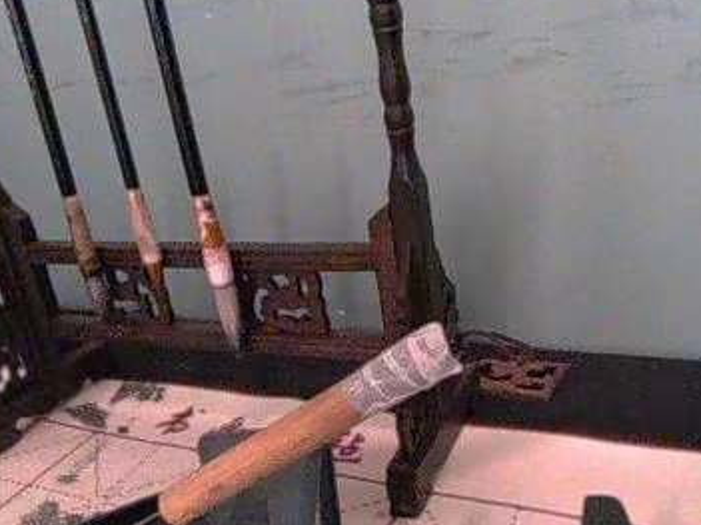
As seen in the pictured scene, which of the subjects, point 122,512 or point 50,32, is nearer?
point 122,512

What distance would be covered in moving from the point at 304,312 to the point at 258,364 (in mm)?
112

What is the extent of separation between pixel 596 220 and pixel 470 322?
0.343 feet

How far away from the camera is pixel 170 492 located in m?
0.245

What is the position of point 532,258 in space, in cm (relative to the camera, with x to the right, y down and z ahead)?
(10.4, -0.2, 44.3)

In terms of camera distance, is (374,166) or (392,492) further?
(374,166)

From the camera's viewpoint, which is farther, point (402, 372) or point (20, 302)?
point (20, 302)

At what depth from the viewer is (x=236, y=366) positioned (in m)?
0.494

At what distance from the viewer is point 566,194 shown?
1.373 ft

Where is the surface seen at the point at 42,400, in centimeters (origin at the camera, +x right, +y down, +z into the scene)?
(-18.0, 8.1, 46.9)

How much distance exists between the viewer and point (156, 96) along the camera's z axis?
522 mm

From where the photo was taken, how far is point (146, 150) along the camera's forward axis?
0.544 meters

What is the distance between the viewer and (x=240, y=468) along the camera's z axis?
232 mm

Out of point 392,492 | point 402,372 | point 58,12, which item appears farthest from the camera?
point 58,12

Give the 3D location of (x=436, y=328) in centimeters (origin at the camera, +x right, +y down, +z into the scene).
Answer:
(2.3, 1.7, 20.6)

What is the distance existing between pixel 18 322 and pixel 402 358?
320 mm

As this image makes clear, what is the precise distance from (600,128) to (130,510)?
28.6 cm

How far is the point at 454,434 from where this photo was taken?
379 millimetres

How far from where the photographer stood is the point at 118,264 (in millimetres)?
417

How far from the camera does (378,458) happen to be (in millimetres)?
380

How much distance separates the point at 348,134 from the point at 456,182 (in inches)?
2.82

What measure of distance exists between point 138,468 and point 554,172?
268mm

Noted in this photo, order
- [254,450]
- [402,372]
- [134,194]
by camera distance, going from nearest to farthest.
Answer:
[402,372] → [254,450] → [134,194]
